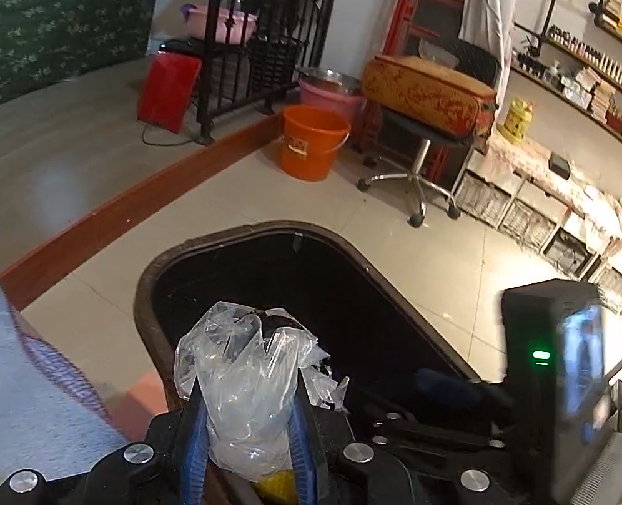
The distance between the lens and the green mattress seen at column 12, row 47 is 1.3 m.
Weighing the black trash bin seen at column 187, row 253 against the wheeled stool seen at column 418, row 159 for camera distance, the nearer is the black trash bin.
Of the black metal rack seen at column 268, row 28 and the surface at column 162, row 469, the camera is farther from the black metal rack seen at column 268, row 28.
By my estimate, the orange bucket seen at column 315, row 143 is 1.5 m from the camera.
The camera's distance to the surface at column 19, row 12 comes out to 1.3 m.
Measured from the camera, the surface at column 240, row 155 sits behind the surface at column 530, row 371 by 1.5 m.
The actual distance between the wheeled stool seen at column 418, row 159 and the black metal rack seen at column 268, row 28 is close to 0.9 m.
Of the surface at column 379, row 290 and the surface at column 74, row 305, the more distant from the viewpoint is the surface at column 74, row 305.
